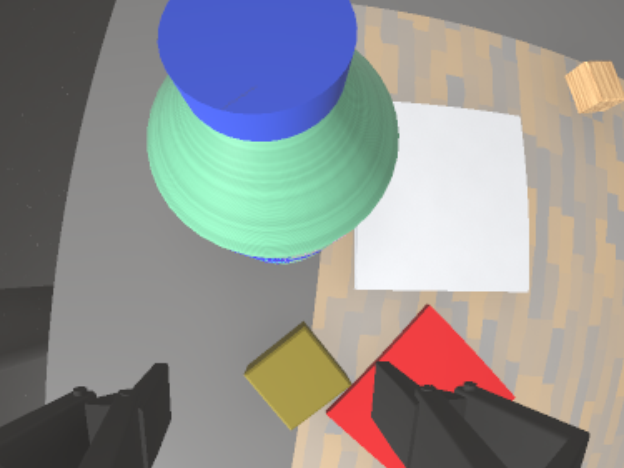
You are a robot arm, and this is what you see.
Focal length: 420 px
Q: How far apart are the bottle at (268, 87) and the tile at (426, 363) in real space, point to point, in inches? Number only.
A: 7.3
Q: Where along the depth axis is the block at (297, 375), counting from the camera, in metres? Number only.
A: 0.186
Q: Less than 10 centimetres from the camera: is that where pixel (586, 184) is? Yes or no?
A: no
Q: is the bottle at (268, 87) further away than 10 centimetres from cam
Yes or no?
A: no
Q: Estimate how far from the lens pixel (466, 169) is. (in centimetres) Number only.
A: 21.4
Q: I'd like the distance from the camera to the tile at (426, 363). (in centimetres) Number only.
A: 20.7
